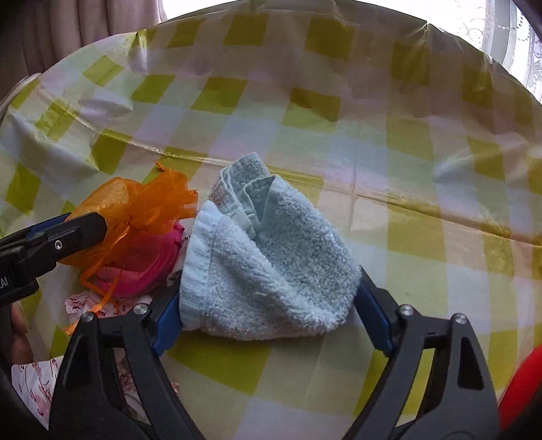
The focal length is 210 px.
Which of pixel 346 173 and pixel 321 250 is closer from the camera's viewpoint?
pixel 321 250

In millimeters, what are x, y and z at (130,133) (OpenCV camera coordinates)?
(-173, -103, 200)

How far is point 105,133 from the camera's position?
192mm

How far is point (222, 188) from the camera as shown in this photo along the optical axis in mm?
111

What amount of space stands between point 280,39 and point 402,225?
0.812ft

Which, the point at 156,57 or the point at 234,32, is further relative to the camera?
the point at 156,57

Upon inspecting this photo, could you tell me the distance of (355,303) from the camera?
0.10 meters

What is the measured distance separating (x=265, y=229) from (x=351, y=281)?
49 mm

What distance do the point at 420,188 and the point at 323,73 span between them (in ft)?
0.54

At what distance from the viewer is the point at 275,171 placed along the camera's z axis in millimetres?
173

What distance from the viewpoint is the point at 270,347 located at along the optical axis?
0.10 meters

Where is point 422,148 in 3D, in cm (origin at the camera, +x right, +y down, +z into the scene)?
(16.0, -7.3, 16.9)

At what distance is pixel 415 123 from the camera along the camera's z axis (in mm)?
180

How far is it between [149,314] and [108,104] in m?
0.29

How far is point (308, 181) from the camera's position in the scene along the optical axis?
16.5 centimetres

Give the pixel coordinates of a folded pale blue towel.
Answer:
(271, 256)

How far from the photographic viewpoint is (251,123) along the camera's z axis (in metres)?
0.20
